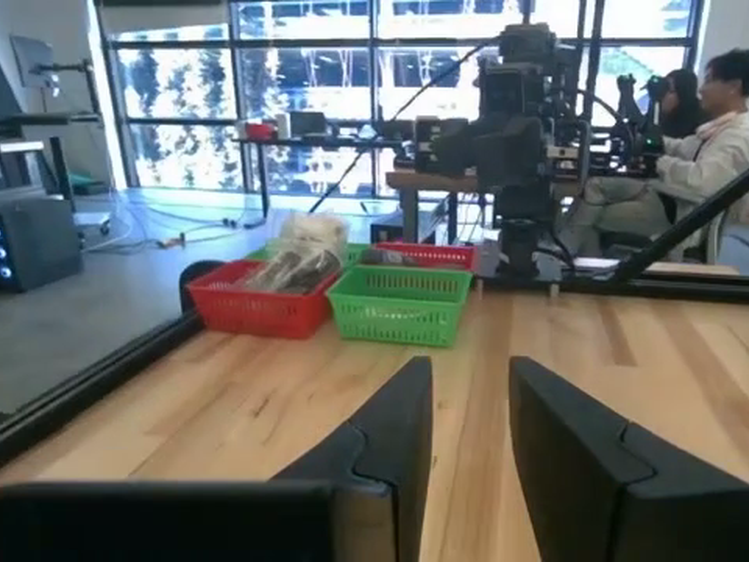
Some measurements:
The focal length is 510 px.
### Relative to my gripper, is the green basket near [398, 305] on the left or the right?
left

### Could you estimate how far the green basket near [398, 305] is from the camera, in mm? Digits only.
539

